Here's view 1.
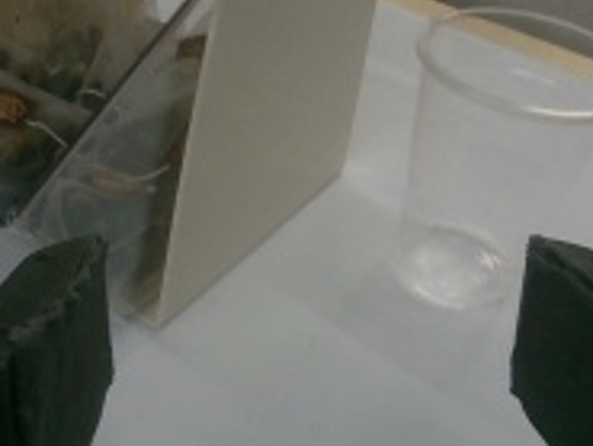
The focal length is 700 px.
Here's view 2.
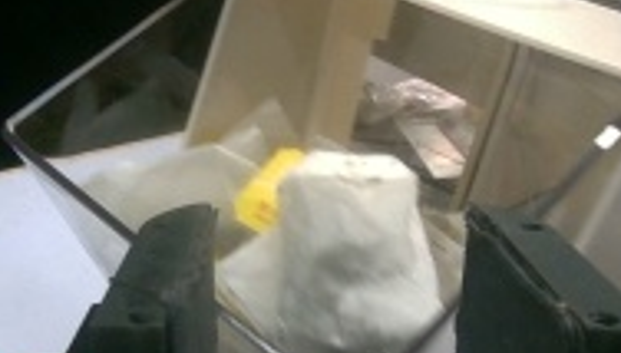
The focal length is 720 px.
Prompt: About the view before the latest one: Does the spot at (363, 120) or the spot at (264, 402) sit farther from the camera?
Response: The spot at (363, 120)

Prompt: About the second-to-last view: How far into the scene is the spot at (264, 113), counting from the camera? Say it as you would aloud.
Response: Twenty-three centimetres

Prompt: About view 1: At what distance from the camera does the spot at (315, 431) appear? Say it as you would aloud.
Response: Twenty-two centimetres

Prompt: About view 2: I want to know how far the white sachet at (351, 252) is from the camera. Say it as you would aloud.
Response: Sixteen centimetres

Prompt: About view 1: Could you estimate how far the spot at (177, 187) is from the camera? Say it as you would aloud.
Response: Twenty-one centimetres

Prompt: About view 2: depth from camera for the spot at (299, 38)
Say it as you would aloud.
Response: Twenty-seven centimetres

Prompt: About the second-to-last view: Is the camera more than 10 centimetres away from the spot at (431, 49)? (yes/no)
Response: Yes

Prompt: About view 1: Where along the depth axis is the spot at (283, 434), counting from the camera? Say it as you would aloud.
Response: Twenty-two centimetres

